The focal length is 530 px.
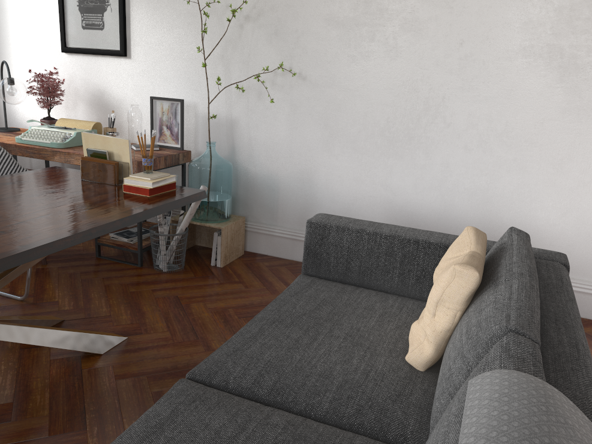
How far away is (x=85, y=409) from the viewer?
2.14m

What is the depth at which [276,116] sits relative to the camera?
12.6ft

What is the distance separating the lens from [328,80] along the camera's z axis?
364cm

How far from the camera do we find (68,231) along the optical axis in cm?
195

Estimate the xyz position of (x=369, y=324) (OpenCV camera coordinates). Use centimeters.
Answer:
(31, 42, 219)

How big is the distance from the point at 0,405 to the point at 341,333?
4.61 feet

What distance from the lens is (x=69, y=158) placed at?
3618 mm

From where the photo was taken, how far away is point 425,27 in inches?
131

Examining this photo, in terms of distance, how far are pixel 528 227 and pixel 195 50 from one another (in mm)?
2635

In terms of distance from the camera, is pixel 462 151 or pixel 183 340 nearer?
pixel 183 340

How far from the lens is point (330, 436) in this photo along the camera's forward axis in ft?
4.96

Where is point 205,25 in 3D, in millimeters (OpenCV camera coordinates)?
(-597, -1295, 3542)

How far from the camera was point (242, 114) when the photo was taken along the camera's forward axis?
12.9ft

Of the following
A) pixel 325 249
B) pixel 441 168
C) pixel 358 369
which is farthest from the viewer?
pixel 441 168

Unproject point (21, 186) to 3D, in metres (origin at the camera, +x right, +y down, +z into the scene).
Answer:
(-1.32, -0.17, 2.55)

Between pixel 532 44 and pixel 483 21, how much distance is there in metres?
0.32

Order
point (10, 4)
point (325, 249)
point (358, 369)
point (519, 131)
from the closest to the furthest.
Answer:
point (358, 369) → point (325, 249) → point (519, 131) → point (10, 4)

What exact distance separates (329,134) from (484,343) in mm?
2489

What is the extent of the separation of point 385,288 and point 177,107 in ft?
7.09

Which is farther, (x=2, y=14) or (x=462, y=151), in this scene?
(x=2, y=14)

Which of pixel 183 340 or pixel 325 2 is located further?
pixel 325 2

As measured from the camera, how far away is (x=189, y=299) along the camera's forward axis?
322 cm

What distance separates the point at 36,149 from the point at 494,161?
121 inches
